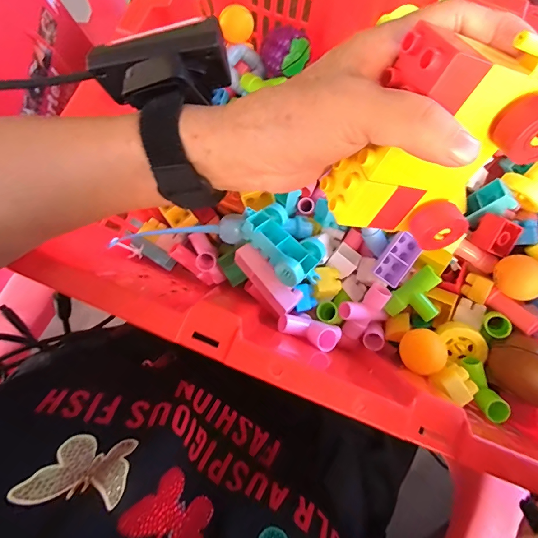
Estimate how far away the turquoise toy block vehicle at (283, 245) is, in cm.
31.1
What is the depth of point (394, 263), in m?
0.314
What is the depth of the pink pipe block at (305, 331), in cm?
30.7
